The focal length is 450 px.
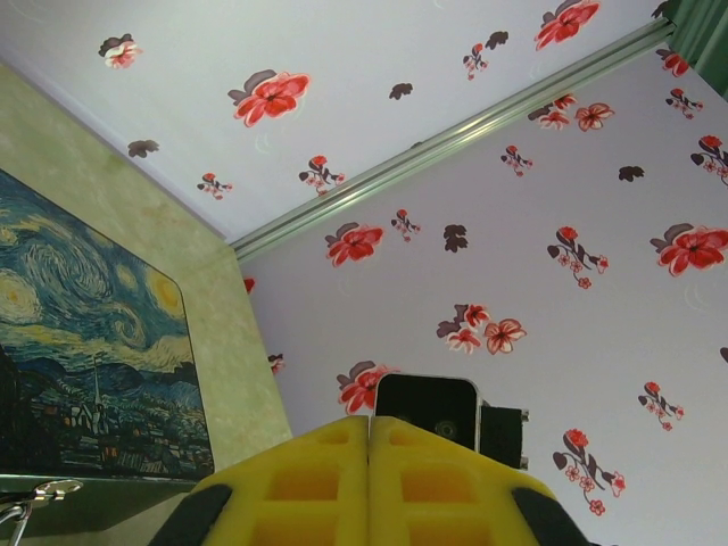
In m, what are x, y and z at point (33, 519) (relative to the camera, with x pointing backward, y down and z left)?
(-0.240, 0.133, 0.178)

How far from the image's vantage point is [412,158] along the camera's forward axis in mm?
884

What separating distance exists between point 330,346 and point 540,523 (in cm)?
77.4

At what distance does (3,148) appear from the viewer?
0.40m

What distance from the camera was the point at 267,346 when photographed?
847mm

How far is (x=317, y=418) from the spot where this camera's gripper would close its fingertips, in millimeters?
721

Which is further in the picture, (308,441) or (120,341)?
(120,341)

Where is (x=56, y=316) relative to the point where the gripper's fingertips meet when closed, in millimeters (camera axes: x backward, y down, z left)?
(-152, -5, 173)

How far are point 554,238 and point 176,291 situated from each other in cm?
64.6

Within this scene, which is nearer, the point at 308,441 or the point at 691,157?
the point at 308,441

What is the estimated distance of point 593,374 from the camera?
70.0cm

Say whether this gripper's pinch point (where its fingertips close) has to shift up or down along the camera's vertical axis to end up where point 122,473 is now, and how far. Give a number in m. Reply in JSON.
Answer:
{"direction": "down", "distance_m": 0.078}

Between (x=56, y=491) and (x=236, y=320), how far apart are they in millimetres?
508

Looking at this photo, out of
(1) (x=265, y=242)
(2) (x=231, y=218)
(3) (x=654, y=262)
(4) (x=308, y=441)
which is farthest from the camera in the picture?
(1) (x=265, y=242)

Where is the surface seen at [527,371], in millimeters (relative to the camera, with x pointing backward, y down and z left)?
(-726, 161, -266)

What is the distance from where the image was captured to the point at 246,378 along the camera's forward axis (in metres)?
0.65

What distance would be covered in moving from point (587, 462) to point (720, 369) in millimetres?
242

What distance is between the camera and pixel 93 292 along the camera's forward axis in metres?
0.29

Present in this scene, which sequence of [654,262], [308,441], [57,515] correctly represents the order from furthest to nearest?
[654,262]
[57,515]
[308,441]

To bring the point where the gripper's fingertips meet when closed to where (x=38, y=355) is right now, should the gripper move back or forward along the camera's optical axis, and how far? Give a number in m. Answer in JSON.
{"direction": "forward", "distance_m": 0.128}

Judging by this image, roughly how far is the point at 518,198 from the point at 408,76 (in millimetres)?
298

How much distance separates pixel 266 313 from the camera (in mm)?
872

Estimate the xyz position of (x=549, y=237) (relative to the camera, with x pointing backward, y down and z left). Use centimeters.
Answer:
(-79.2, -6.3, -33.1)

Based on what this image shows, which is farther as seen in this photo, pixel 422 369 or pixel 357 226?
pixel 357 226

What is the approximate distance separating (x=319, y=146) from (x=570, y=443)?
62.9cm

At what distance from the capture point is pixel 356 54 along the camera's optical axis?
2.146 feet

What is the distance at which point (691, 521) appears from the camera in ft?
1.99
